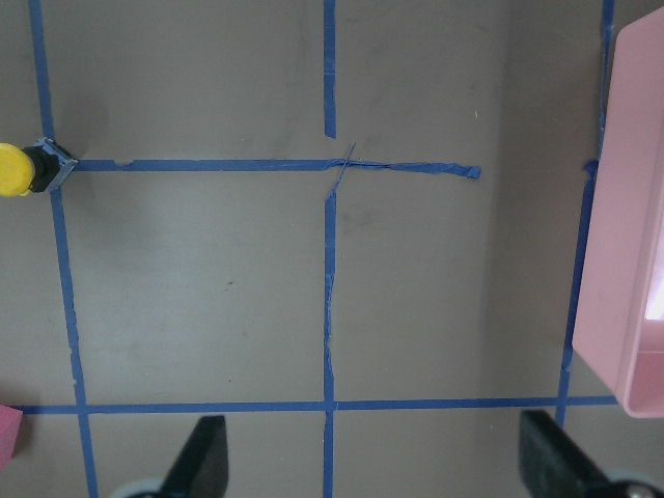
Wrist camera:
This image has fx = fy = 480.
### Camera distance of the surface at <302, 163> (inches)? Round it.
17in

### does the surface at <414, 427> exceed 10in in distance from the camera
Yes

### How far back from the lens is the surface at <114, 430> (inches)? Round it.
19in

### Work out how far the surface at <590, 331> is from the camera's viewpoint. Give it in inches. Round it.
17in

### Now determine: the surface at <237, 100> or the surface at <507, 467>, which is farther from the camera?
The surface at <507, 467>

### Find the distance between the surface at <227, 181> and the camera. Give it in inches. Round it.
17in

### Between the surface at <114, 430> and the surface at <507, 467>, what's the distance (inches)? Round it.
16in

